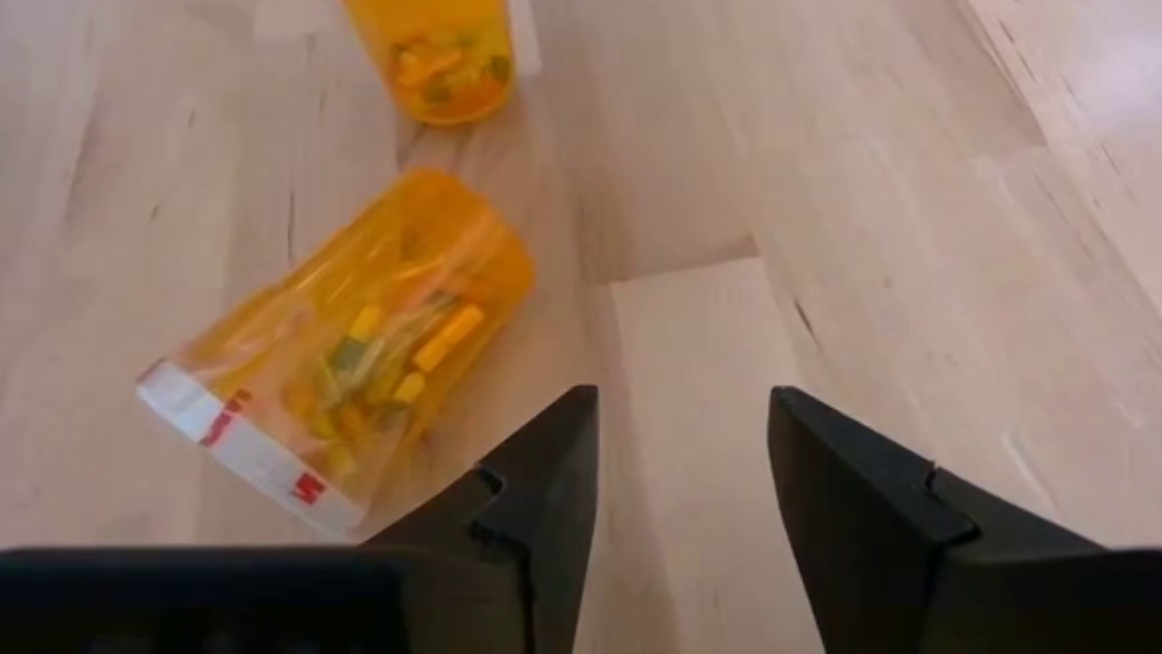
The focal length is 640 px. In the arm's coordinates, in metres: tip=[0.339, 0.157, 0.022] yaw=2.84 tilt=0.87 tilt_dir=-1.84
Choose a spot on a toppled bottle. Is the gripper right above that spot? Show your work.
Toppled bottle: pixel (342, 376)
Where the gripper would land: (685, 460)
Offset right in the image ≈ -0.062 m
Offset up in the image ≈ 0.006 m
Image right, in the arm's axes = (cos(yaw), sin(yaw)) = (cos(2.84), sin(2.84)) = (-0.955, 0.297)
Image up, in the arm's axes = (-sin(yaw), cos(yaw)) = (-0.297, -0.955)
Move = offset right × image right + offset up × image up = -0.062 × (-0.955, 0.297) + 0.006 × (-0.297, -0.955) = (0.057, -0.024) m
Target = tip + move = (0.339, 0.157) + (0.057, -0.024) = (0.396, 0.133) m
Distance to move = √(0.057² + (-0.024)²) = 0.062 m
Lined up (within 0.02 m)? 0.062 ≥ 0.02, so no
